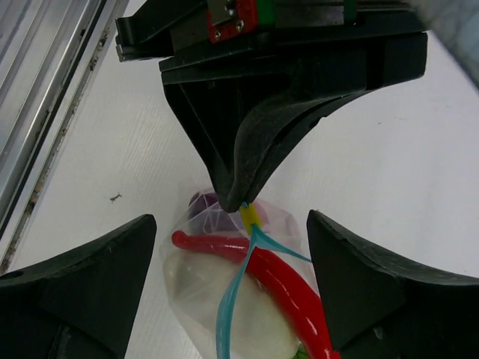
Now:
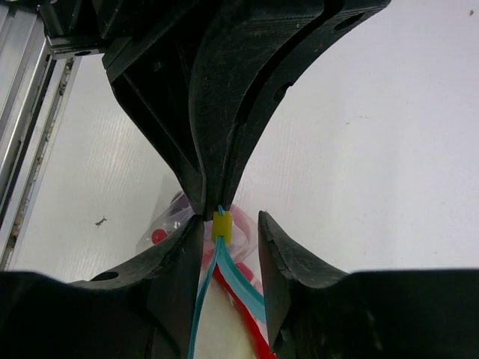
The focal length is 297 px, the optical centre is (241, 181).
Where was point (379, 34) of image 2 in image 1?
hidden
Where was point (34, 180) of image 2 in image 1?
[57, 151]
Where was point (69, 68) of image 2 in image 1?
[102, 44]
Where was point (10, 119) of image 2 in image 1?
[41, 87]
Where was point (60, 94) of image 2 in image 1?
[91, 69]
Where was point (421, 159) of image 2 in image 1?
[457, 169]
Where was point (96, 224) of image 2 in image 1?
[111, 199]
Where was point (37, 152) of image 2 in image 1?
[62, 124]
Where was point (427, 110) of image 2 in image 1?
[469, 116]
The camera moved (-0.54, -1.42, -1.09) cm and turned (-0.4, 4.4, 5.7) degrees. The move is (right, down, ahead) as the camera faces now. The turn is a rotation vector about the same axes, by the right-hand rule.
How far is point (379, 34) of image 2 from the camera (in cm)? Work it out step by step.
In image 1: hidden, so can't triangulate
Depth by eye ≈ 41.5 cm
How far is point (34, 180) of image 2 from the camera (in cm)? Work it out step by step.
In image 1: (57, 151)
Lens distortion: small
With the camera's turn undone = (57, 151) rotated by (0.4, -4.4, -5.7) degrees = (21, 168)
Disparity in x = 21 - 34 = -13 px
Pixels from centre = 21 - 241 = -220 px
Depth = (focal length × move right - pixels from centre × move ahead) / disparity = (297 × (-0.54) - (-220) × (-1.09)) / (-13) = (-160.38 - 239.8) / (-13) = -400.18 / (-13) = 30.8 cm
